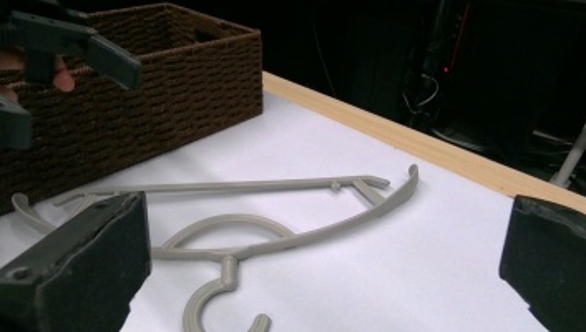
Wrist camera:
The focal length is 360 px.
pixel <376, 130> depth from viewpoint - 556 mm
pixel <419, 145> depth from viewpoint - 522 mm
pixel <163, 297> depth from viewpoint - 284 mm
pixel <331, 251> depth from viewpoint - 327 mm
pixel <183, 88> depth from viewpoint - 435 mm
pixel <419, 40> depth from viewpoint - 1631 mm
